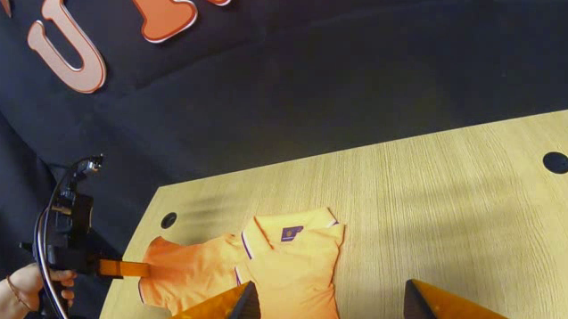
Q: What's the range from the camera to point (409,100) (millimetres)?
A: approx. 456 mm
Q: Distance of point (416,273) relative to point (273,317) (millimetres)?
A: approx. 214 mm
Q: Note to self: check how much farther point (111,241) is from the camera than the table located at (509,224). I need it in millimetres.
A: approx. 553 mm
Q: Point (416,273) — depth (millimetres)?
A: approx. 325 mm
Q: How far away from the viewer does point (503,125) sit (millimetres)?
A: approx. 444 mm
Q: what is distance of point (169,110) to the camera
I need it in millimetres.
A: approx. 575 mm
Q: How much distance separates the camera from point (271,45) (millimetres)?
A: approx. 412 mm
